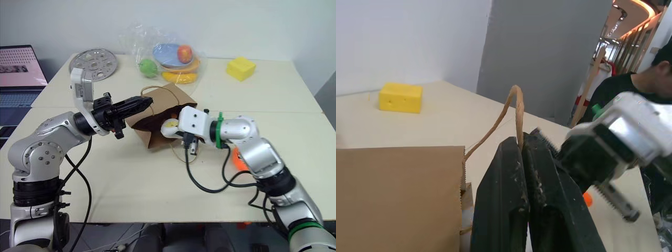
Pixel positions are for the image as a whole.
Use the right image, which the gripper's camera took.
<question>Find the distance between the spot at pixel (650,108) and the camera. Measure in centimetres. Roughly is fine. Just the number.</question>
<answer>14</answer>
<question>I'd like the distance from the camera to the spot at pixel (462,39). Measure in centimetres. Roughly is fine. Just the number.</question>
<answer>85</answer>
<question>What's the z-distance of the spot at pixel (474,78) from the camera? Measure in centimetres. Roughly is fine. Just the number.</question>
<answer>102</answer>
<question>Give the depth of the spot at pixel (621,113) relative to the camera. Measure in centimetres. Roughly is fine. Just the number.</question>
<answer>14</answer>
